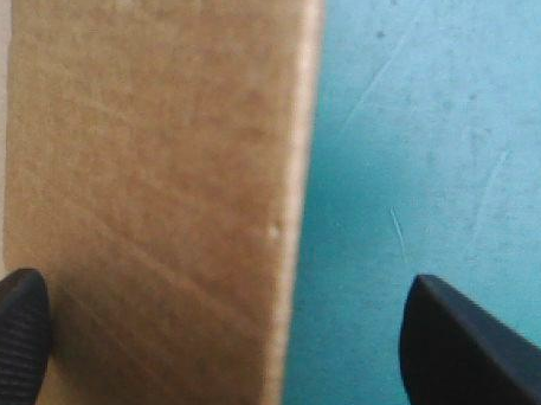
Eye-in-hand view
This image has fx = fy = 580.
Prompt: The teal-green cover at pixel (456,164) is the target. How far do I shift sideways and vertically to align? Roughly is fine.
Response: The horizontal and vertical correction to target the teal-green cover is 7 centimetres to the right and 1 centimetre up.

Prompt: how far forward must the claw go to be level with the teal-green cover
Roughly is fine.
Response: Along where the gripper points, the separation between its tips and the teal-green cover is 6 centimetres.

